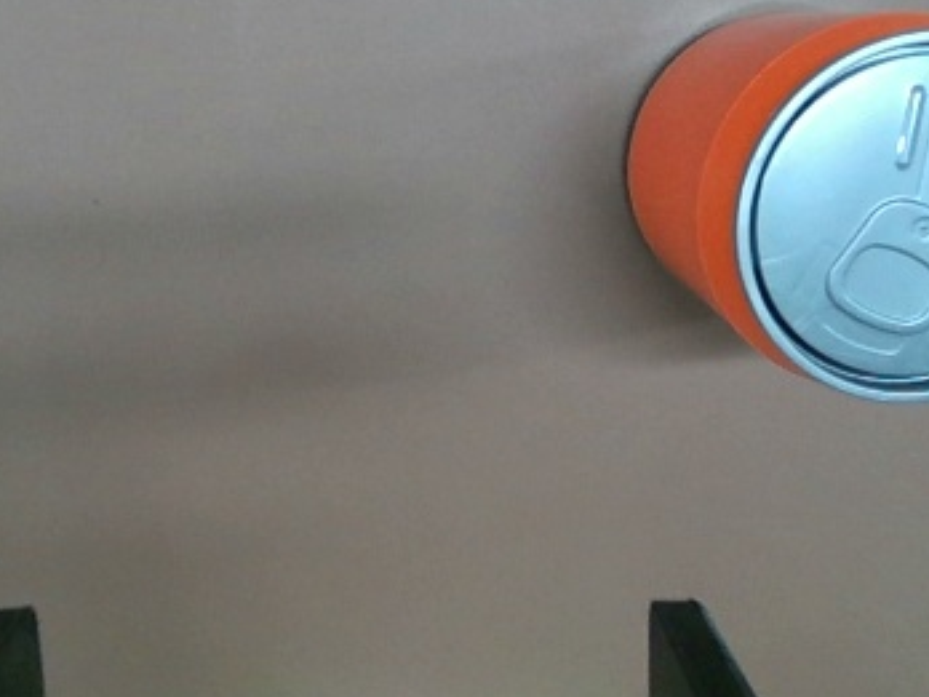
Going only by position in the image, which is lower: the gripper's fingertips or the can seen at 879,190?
The gripper's fingertips
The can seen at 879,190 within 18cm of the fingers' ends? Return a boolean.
False
